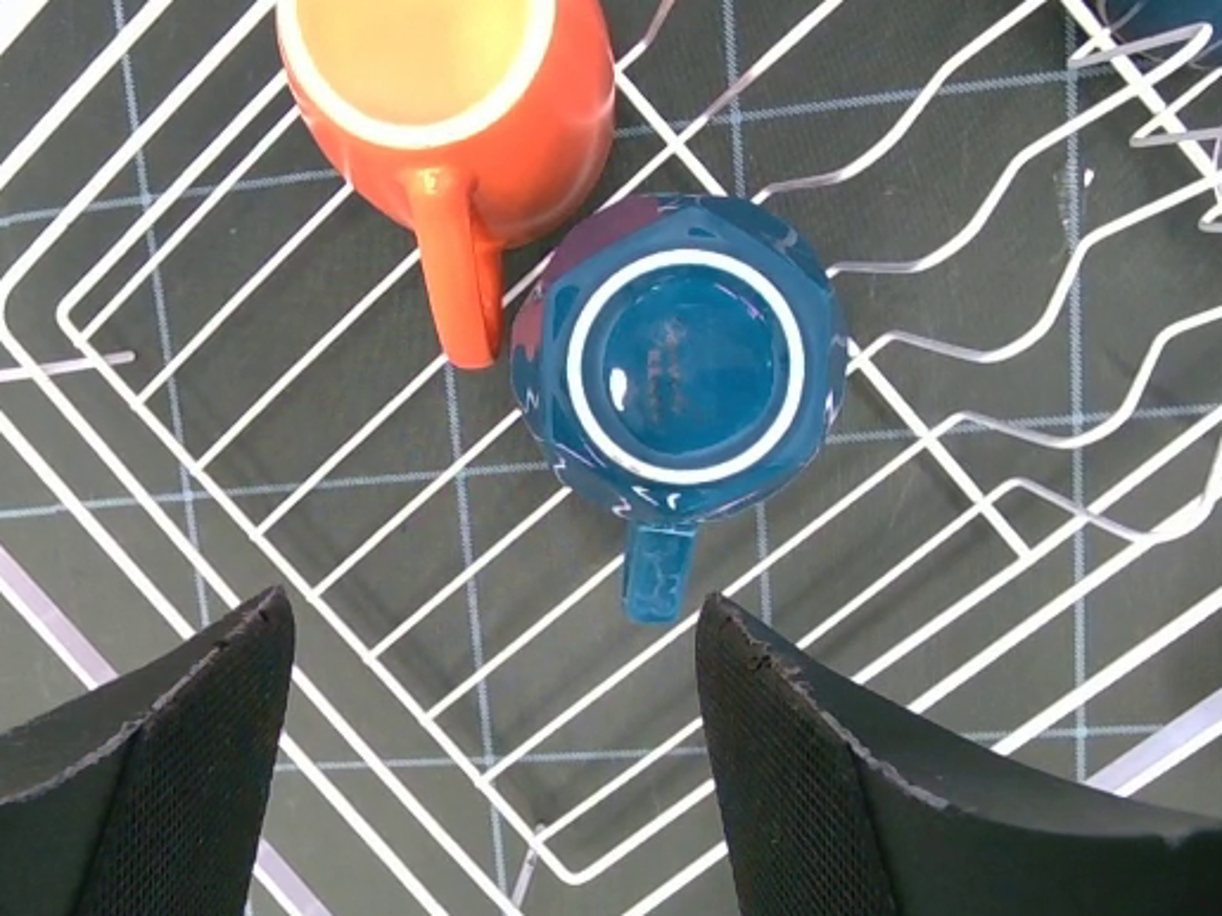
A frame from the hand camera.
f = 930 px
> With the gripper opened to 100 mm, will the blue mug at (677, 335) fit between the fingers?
Yes.
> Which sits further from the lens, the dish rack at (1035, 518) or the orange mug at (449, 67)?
The dish rack.
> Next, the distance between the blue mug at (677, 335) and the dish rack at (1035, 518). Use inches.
Approx. 7.6 in.
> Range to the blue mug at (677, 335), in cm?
Approx. 18.7 cm.
